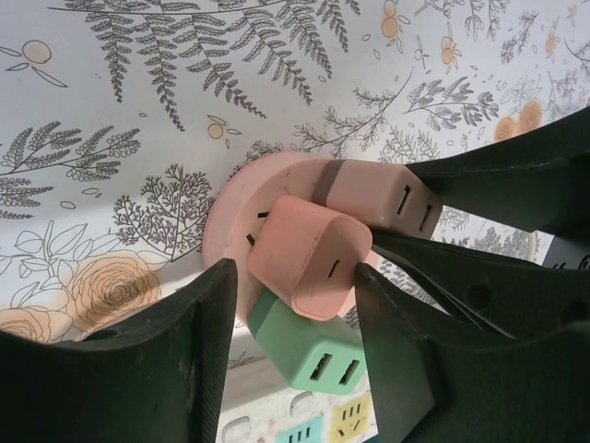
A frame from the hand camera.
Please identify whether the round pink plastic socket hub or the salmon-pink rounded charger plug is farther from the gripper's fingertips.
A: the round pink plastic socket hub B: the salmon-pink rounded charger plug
A
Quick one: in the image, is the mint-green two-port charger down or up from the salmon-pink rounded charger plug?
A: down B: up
A
